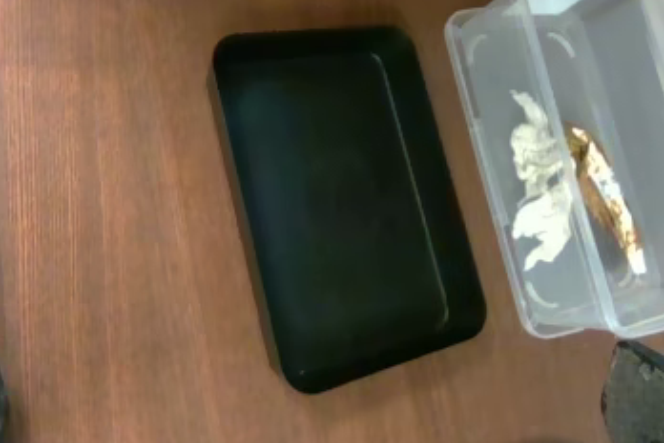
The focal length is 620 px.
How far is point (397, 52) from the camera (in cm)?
55.6
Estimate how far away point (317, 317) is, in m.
0.48
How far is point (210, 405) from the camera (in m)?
0.43
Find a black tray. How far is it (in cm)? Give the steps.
Location: (353, 232)
Endpoints: (298, 34), (388, 365)
Size in pixels = sqrt((388 - 298)**2 + (365 - 34)**2) = 343 px
Real size ~ 27.9 cm
Depth = focal length * real size / size in pixels = 620 * 27.9 / 343 = 50.4 cm
